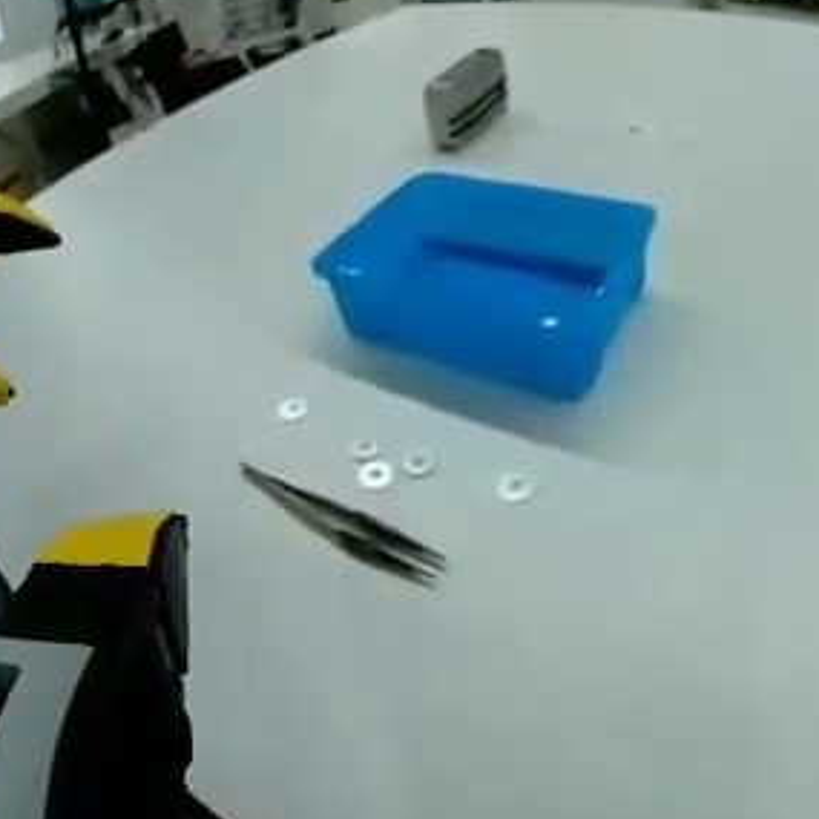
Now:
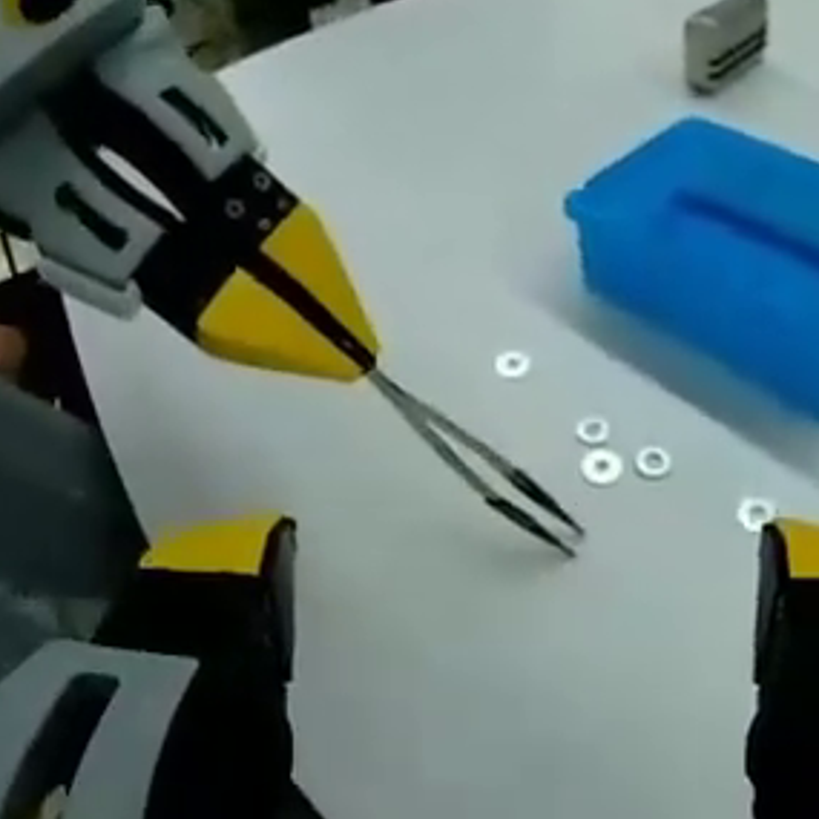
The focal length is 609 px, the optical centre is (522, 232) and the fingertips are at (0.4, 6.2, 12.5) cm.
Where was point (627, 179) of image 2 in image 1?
[370, 236]
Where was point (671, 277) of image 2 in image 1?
[417, 310]
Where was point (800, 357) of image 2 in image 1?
[536, 353]
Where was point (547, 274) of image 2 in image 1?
[314, 330]
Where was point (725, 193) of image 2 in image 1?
[460, 231]
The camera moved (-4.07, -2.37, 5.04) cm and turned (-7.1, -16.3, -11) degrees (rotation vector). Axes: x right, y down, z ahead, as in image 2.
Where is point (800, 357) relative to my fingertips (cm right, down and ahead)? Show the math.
Same point in image 1: (536, 353)
Lens distortion: too large to triangulate
Estimated depth ≈ 23.0 cm
Right of the camera ≈ 11.5 cm
Down from the camera ≈ 5.2 cm
Offset = (right, down, depth) − fingertips = (11.5, 5.2, 23.0) − (0.4, 6.2, 12.5) = (11.1, -1.0, 10.5) cm
Is that point where the fingertips would close? no
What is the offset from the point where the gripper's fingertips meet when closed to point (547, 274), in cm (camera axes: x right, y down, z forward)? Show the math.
Same point in image 1: (314, 330)
Lens distortion: too large to triangulate
Estimated depth ≈ 33.3 cm
Right of the camera = (x − centre x) × depth / focal length = (547 − 522) × 33.3 / 609 = 1.4 cm
Down from the camera = (y − centre y) × depth / focal length = (274 − 232) × 33.3 / 609 = 2.3 cm
Offset = (right, down, depth) − fingertips = (1.4, 2.3, 33.3) − (0.4, 6.2, 12.5) = (1.0, -3.9, 20.8) cm
Is that point where the fingertips would close? no
